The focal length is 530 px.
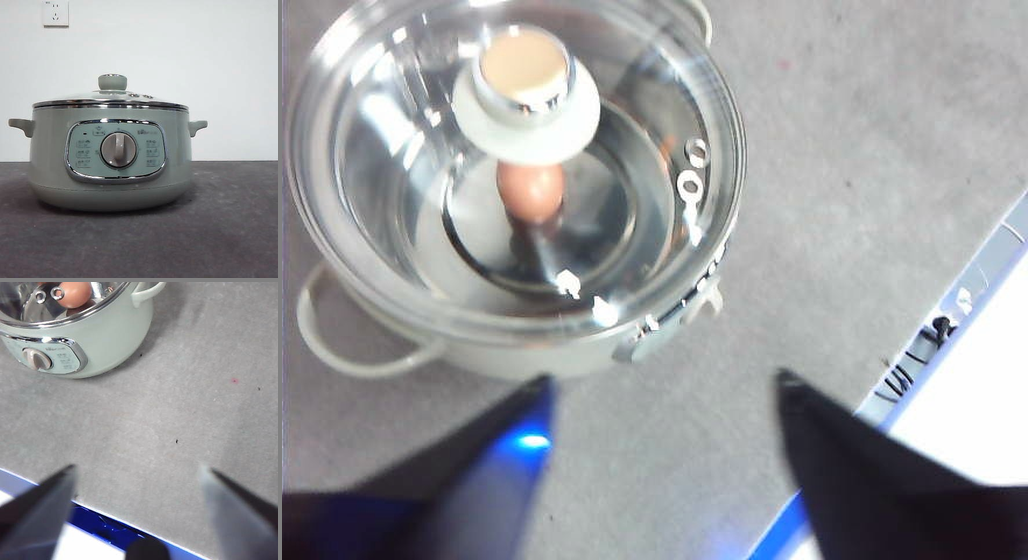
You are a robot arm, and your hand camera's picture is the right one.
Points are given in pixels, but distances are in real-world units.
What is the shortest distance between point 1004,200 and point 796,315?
9.71 inches

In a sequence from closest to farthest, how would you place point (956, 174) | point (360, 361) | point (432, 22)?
point (432, 22)
point (360, 361)
point (956, 174)

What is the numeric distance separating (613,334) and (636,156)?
0.180m

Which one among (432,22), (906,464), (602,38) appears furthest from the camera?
(602,38)

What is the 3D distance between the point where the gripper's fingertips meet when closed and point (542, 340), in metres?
0.140

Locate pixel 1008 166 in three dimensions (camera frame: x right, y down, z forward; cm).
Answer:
(33.5, -11.0, 51.6)

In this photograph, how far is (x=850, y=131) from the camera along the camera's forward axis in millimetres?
496

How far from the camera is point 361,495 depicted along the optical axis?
0.226ft

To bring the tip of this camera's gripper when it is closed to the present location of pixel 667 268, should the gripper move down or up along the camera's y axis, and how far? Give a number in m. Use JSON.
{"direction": "up", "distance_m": 0.033}

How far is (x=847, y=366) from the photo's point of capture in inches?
17.03

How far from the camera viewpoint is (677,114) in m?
0.350

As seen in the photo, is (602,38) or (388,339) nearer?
(602,38)

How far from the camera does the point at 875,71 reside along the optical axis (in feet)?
1.708

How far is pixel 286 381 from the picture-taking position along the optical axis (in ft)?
1.188

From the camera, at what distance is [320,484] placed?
13.69 inches

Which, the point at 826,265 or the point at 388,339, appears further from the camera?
the point at 826,265

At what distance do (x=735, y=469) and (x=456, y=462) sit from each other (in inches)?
13.35

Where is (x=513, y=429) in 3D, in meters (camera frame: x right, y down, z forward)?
(-0.029, 0.029, 0.103)

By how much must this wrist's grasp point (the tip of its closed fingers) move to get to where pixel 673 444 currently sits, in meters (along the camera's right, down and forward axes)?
(0.008, 0.094, 0.260)

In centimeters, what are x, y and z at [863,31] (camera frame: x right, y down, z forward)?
(20.0, -25.0, 53.2)

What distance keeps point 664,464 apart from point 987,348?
297 mm

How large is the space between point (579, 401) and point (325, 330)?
18.5cm

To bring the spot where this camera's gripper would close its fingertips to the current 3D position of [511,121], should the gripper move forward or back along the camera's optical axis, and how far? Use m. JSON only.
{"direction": "forward", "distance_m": 0.115}

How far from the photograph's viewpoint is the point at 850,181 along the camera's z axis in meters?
0.481

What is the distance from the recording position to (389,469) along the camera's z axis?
8.6cm

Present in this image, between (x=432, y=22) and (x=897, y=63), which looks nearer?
(x=432, y=22)

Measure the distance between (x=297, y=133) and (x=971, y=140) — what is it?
21.56 inches
